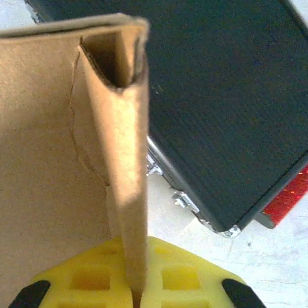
distance camera to the black hard case at pixel [241, 105] - 24.7 centimeters
the black hard case at pixel [241, 105] alignment move from the tool axis - Right by 10.2 centimeters / up by 0.3 centimeters
